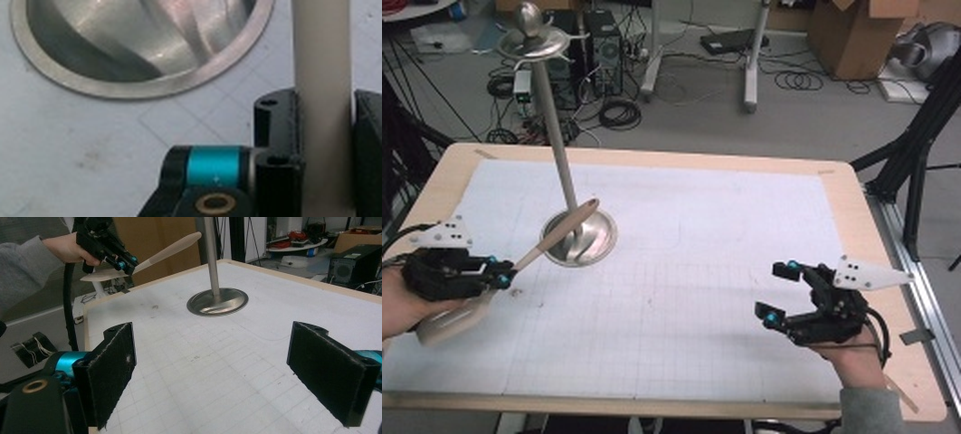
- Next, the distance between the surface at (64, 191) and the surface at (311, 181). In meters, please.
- 0.153 metres
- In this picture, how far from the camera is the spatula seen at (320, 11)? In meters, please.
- 0.091 metres
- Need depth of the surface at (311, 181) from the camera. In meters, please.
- 0.098 metres
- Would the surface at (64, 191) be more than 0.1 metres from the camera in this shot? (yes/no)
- yes
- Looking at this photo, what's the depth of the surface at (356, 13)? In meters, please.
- 0.254 metres
